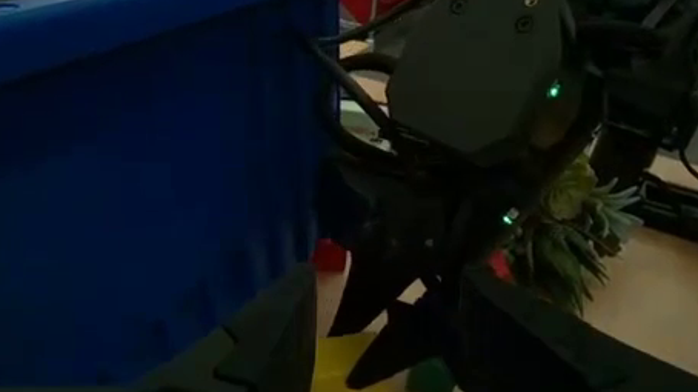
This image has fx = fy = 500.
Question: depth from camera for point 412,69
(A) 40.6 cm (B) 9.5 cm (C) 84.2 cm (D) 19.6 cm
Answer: (D) 19.6 cm

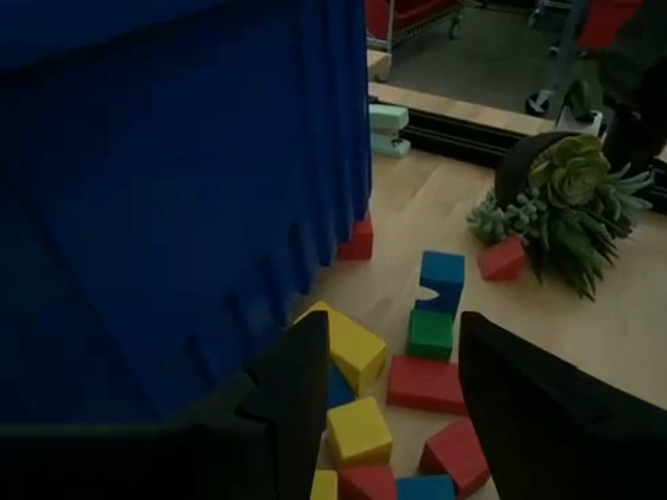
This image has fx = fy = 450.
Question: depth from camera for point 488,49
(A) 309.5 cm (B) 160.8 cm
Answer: (A) 309.5 cm

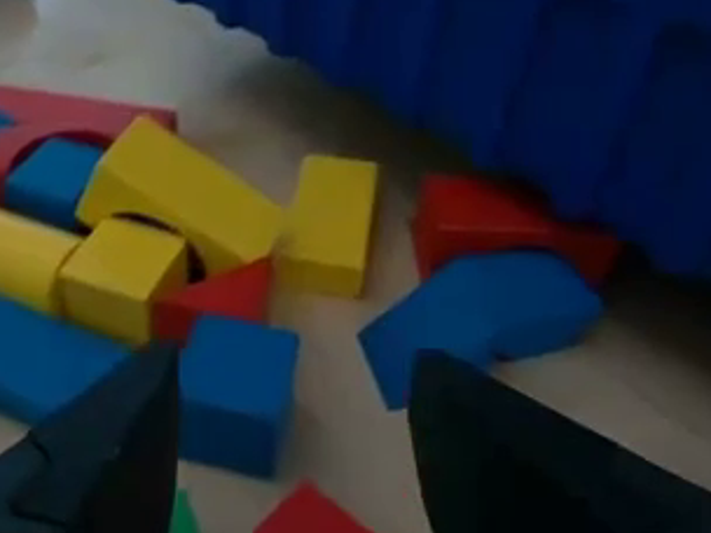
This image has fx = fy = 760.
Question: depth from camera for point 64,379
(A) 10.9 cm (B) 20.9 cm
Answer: (B) 20.9 cm

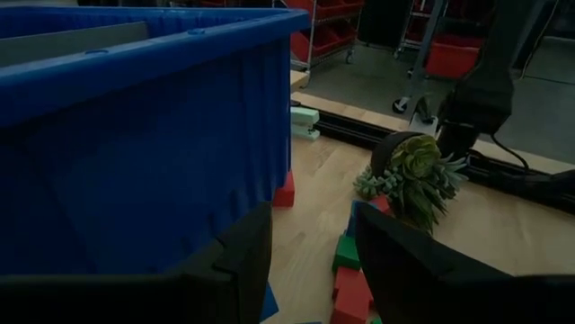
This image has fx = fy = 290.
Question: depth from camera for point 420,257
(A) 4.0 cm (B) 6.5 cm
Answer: (B) 6.5 cm

